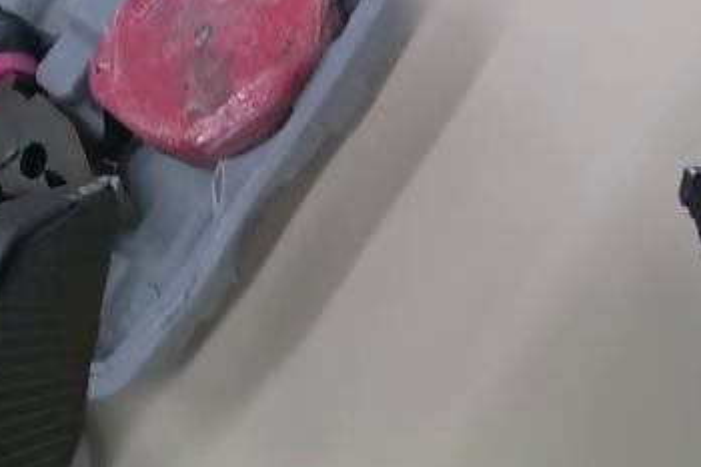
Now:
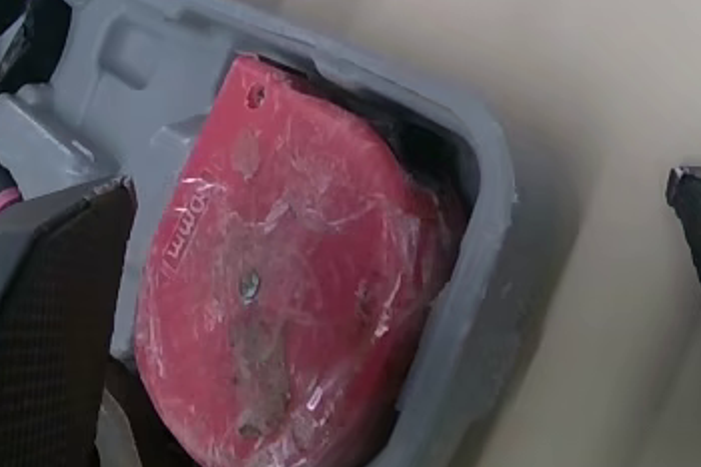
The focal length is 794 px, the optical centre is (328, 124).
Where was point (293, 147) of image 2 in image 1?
out of view
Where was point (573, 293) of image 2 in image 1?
[397, 69]
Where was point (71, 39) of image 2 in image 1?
out of view
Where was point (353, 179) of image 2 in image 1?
out of view
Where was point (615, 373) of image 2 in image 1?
[413, 110]
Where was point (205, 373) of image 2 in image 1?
[160, 86]
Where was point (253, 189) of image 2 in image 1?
out of view
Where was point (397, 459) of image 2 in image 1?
[288, 133]
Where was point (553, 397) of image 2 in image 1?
[376, 124]
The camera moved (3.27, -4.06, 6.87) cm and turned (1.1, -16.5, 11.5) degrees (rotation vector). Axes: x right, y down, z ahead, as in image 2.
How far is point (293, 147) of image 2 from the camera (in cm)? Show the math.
Match in image 1: out of view, so can't triangulate
Estimated depth ≈ 11.9 cm
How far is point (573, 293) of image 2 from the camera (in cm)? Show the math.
Match in image 1: (397, 69)
Lens distortion: small
Without the rotation = (397, 69) rotated by (-1.1, 16.5, -11.5) degrees = (626, 44)
Disparity in y = 44 − 293 = -249 px
Pixels from centre = 44 − 124 = -80 px
Depth = (focal length × move down − pixels from centre × move ahead) ÷ disparity = (794 × (-4.06) − (-80) × 6.87) ÷ (-249) = (-3223.64 − (-549.6)) ÷ (-249) = -2674.04 ÷ (-249) = 10.7 cm
